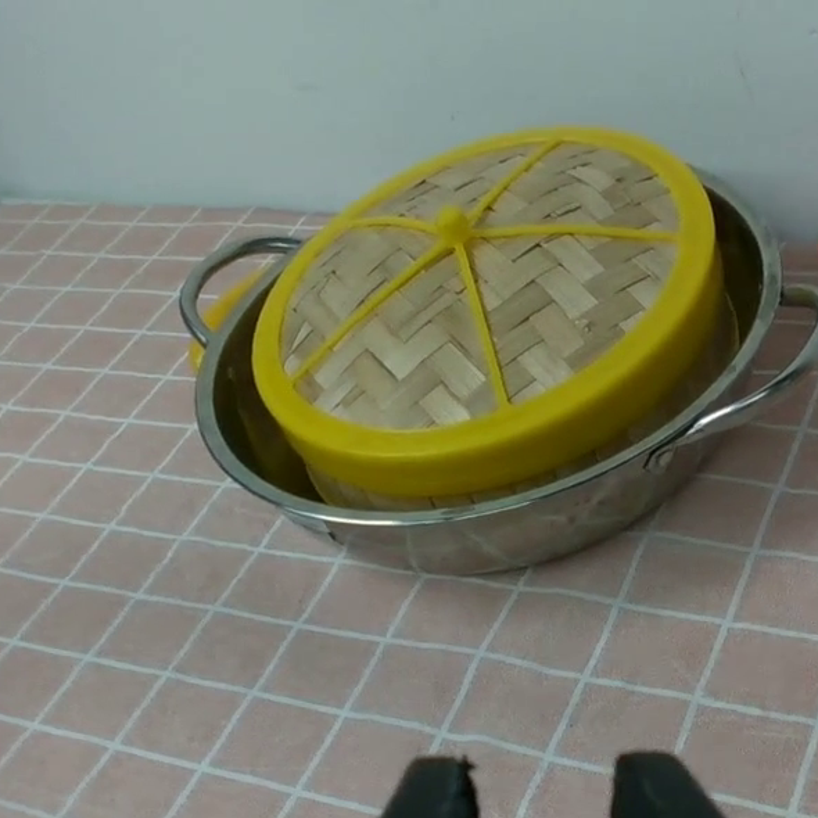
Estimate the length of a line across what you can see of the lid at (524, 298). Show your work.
Actual span: about 21.2 cm
Edge pixels: (279, 421), (710, 206)
Apparent span = sqrt((710 - 279)^2 + (421 - 206)^2) = 482 px
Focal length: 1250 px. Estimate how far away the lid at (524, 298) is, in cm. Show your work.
Depth = focal length * actual span / apparent span = 1250 * 21.2 / 482 = 55.0 cm
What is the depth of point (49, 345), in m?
0.818
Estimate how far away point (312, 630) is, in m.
0.571
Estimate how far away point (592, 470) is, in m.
0.494
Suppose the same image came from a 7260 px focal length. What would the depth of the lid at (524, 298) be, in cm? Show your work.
Depth = focal length * actual span / apparent span = 7260 * 21.2 / 482 = 319.3 cm
